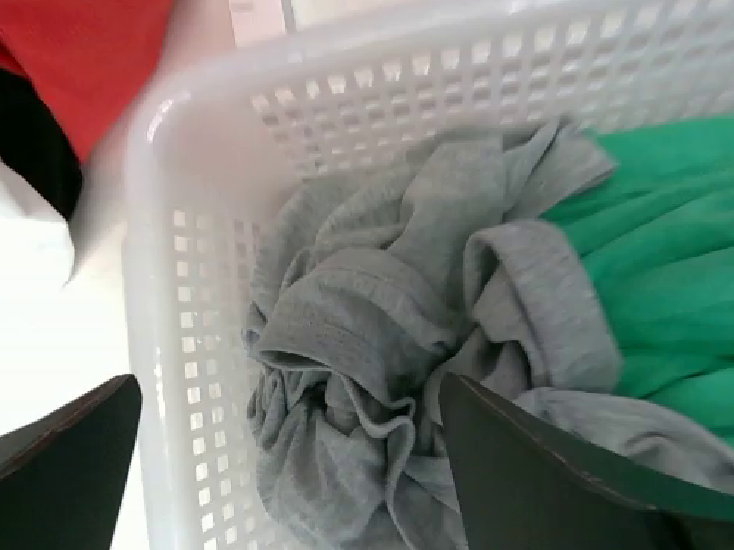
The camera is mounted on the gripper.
Hey, if I nudge the gripper 70 mm forward, are the fingertips going to end up short of the black cloth at <2, 103>?
[A] No [B] Yes
-> B
The basket at <617, 47> is the target. Which way does the black cloth at <2, 103> have to move in the image to reach it, right or left?
[A] left [B] right
-> B
So in this frame, is the green cloth at <665, 236> off to the left or the right of the gripper?
[A] left [B] right
-> B
